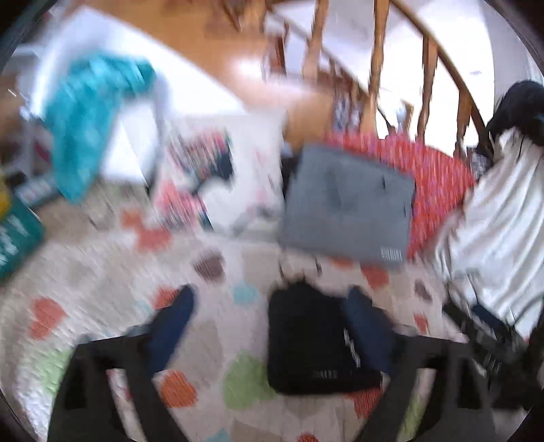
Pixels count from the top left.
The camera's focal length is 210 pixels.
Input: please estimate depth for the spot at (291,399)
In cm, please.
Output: 21.1 centimetres
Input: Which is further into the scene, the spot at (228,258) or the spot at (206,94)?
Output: the spot at (206,94)
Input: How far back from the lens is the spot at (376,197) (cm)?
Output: 50.6 centimetres
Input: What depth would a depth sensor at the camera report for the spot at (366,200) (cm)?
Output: 50.5 centimetres
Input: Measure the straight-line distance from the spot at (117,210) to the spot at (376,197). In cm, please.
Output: 70.4 centimetres
